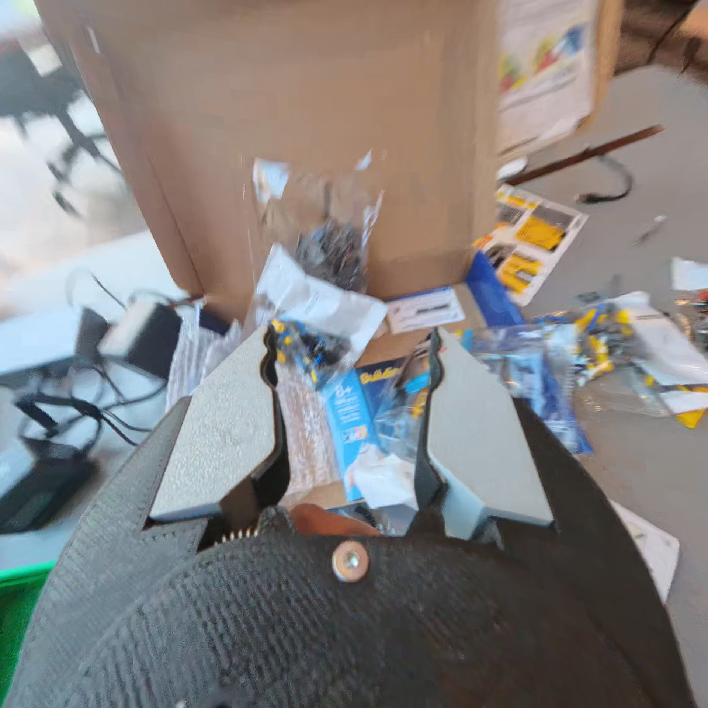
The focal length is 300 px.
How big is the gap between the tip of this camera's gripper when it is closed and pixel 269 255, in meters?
0.186

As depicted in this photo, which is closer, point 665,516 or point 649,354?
point 665,516

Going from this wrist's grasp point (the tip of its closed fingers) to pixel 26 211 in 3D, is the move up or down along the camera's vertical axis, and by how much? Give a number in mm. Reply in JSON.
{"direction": "up", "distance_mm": 814}

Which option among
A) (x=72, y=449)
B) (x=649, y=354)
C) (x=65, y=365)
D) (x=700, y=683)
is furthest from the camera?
(x=65, y=365)

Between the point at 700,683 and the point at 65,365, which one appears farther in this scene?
the point at 65,365

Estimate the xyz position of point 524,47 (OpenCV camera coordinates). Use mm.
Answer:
(194, -350, 338)

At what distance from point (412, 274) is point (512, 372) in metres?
0.159

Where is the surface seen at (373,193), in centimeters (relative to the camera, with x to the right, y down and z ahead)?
(2.0, -16.4, 30.4)

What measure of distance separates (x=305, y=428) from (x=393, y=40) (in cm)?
35.4

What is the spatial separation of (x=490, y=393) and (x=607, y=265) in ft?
1.366

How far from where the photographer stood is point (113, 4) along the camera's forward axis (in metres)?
0.219

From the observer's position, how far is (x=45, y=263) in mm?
1529

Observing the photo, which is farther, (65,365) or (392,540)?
(65,365)

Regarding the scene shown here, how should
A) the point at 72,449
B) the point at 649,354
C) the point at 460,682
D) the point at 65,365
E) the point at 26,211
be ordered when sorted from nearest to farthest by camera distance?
the point at 460,682 → the point at 649,354 → the point at 72,449 → the point at 65,365 → the point at 26,211

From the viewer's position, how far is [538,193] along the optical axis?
0.445m

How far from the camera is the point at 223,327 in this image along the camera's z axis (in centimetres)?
35.0

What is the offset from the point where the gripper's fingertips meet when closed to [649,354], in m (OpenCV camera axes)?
(0.284, 0.015, 0.133)

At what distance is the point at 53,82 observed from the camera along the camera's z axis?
52.63 inches

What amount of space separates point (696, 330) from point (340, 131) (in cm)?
43.2

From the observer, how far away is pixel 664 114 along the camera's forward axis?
19.88 inches

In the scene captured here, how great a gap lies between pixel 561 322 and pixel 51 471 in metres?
0.528

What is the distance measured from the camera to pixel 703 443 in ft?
0.907

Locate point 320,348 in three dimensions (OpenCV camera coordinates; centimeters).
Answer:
(-3.4, -0.6, 30.3)

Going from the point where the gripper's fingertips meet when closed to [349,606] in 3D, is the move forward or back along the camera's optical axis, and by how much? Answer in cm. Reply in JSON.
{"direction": "back", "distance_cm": 10.7}

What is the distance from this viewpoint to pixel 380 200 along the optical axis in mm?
302

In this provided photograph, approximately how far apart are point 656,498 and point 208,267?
1.580 feet

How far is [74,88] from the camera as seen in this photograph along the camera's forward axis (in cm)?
142.8
